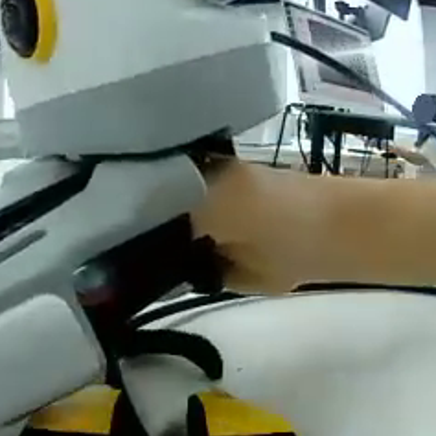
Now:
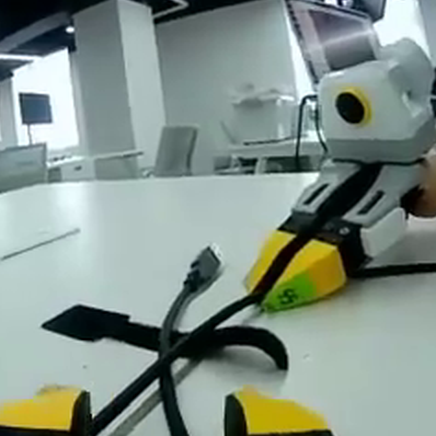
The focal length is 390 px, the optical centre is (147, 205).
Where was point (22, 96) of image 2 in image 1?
hidden
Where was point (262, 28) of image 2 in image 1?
hidden
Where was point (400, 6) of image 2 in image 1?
[402, 28]
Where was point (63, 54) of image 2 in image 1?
hidden
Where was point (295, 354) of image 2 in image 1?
[230, 363]
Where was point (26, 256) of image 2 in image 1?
out of view
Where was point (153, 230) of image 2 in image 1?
hidden
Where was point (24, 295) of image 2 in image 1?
out of view
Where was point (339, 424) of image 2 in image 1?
out of view
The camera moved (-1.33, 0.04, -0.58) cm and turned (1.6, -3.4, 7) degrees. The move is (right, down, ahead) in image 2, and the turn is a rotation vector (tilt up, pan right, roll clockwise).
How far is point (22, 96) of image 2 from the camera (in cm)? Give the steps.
In image 1: hidden, so can't triangulate
Estimated depth ~ 369.6 cm
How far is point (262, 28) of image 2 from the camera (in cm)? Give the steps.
In image 1: hidden, so can't triangulate
Estimated depth ~ 422.5 cm
